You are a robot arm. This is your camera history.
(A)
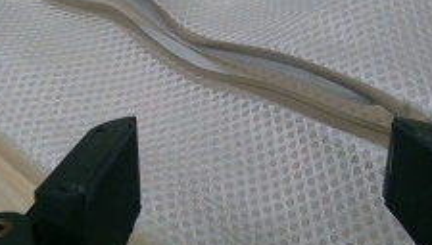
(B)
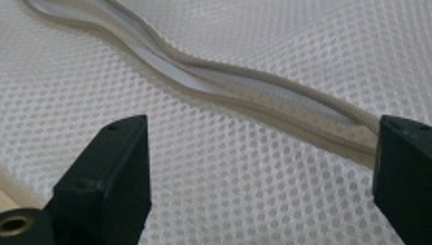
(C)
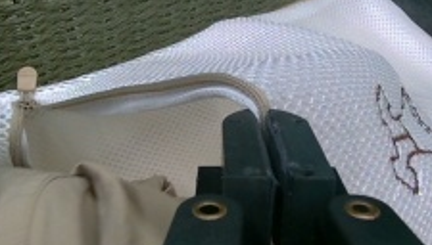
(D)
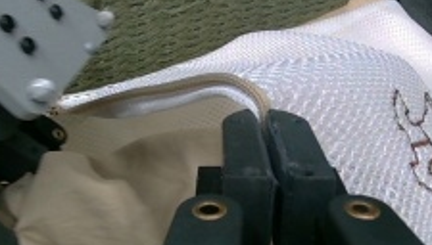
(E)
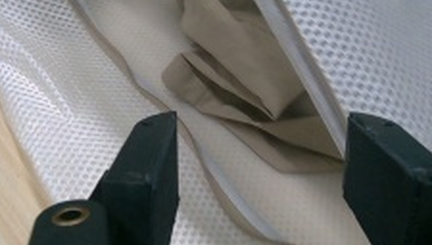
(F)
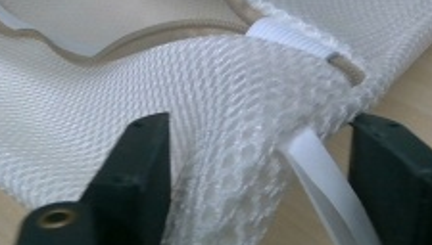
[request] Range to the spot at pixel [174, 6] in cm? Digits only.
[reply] 25.0
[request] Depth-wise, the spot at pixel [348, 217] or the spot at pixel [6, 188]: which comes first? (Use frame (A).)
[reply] spot at pixel [348, 217]
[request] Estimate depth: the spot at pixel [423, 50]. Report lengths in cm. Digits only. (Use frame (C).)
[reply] 42.1
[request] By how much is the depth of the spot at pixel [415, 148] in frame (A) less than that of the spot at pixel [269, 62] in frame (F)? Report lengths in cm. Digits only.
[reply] 4.4
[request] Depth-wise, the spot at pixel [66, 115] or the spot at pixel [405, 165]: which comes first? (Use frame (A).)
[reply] spot at pixel [405, 165]
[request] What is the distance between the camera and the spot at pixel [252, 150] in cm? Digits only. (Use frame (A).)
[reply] 15.4
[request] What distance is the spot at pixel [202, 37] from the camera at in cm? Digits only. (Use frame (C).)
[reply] 33.3
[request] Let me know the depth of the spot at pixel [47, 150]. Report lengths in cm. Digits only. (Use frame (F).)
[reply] 16.5
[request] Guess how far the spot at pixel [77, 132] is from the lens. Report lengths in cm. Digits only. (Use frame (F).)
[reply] 16.6
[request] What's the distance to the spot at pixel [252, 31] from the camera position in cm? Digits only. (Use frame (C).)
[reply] 33.1
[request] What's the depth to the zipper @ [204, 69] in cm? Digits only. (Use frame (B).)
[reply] 17.8
